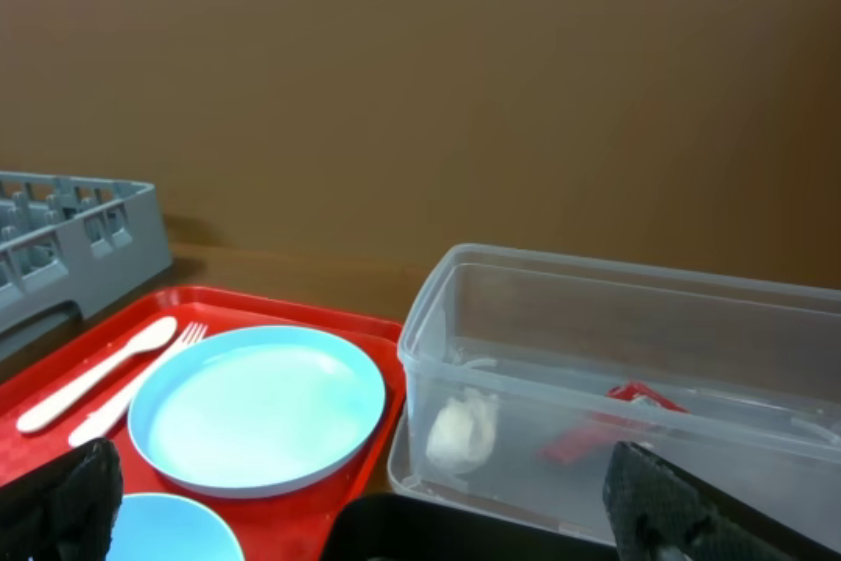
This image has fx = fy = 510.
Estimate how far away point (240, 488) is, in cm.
30.0
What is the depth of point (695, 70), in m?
0.469
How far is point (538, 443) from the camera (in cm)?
26.3
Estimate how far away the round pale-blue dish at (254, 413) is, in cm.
35.9
